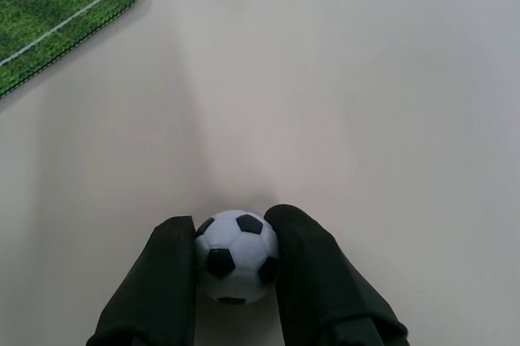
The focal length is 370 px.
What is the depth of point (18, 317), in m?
0.097
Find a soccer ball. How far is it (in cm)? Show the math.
Location: (237, 255)
Edge pixels: (236, 210), (236, 303)
Size in the image = 303 − 210 = 93 px
Real size ≈ 2.1 cm
Depth = focal length × real size ÷ size in the image = 370 × 2.1 ÷ 93 = 8.4 cm
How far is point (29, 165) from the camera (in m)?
0.119
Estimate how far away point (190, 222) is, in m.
0.090
